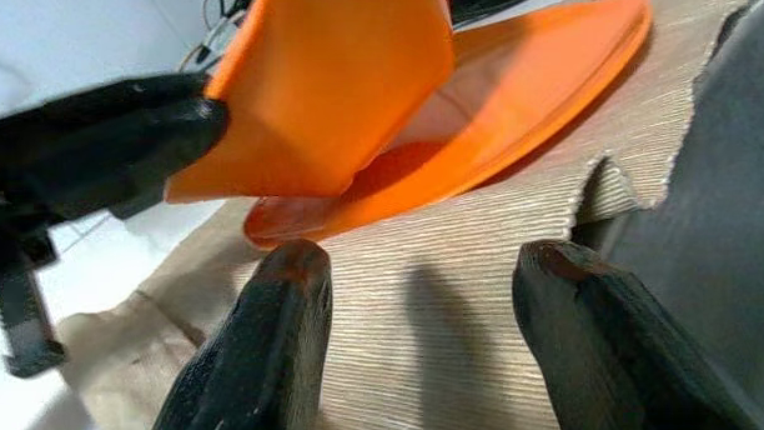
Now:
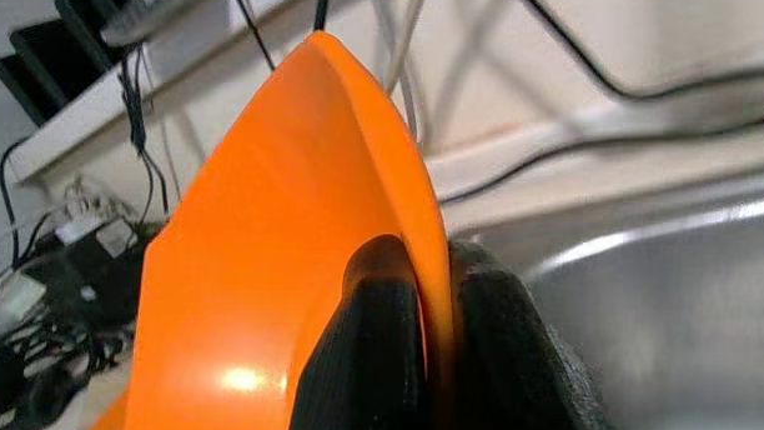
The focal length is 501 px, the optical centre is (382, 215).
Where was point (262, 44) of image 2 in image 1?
out of view
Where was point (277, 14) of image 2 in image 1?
out of view
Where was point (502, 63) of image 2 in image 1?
out of view
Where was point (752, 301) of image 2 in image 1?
out of view
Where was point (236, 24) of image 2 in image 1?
out of view
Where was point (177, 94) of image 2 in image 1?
out of view
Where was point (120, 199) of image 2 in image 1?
out of view
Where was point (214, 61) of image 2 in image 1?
out of view
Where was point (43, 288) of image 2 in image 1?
hidden
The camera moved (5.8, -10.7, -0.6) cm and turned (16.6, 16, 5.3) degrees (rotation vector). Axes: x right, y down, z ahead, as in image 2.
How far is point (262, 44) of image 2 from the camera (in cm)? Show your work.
Same point in image 1: out of view, so can't triangulate
Depth by eye: about 42.1 cm
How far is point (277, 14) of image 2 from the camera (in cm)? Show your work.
Same point in image 1: out of view, so can't triangulate
Depth by eye: about 39.7 cm
